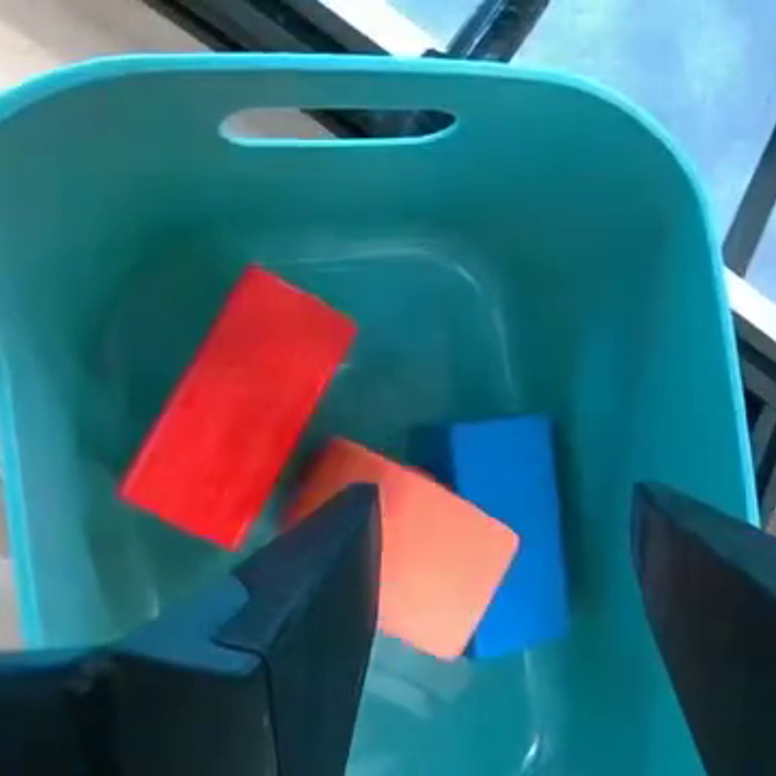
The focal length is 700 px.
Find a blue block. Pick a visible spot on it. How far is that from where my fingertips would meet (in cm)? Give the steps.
Where the fingertips would meet: at (518, 510), depth ≈ 10.9 cm
Blue block: at (505, 518), depth ≈ 18.6 cm
Forward = object depth - fingertip depth = 18.6 - 10.9 = 7.7 cm
Right of the fingertips ≈ 0.4 cm
Down from the fingertips ≈ 1.5 cm
Total distance = sqrt(forward^2 + right^2 + down^2) = sqrt(7.7^2 + 0.4^2 + 1.5^2) = 7.9 cm
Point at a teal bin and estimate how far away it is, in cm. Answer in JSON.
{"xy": [705, 322], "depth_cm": 15.2}
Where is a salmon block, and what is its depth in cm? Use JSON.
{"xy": [419, 557], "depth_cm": 16.4}
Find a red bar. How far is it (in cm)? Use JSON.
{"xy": [240, 404], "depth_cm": 15.7}
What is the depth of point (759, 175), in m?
1.32
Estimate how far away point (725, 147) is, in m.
1.27
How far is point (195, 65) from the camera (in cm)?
10.7
